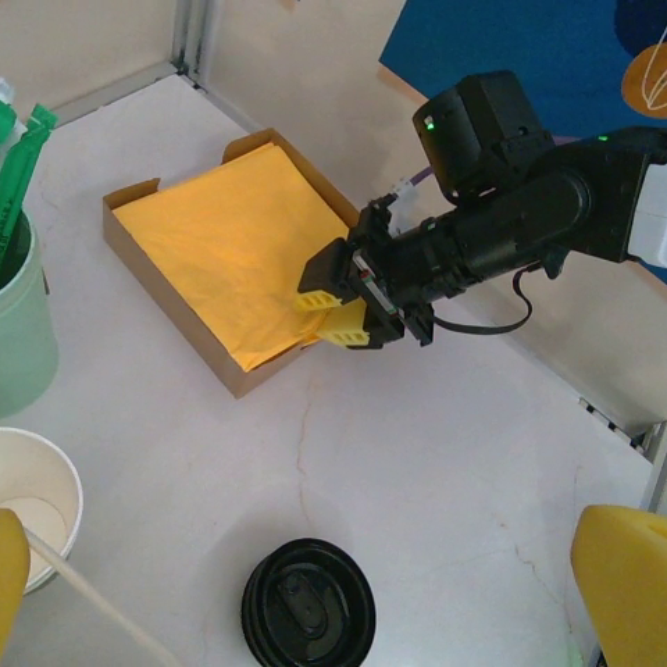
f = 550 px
How far does the hand have to reach forward to get level with the loose black lid? Answer in cm. Answer: 19.1
If I wanted my jaws lined up with the loose black lid, how far would I slide sideways? Answer in cm. Positive means left. Answer: -1.1
How far vertically does the loose black lid sit from the gripper's forward line, in the gripper's own frame? Answer in cm. Use signs: + is down. Answer: +27.2
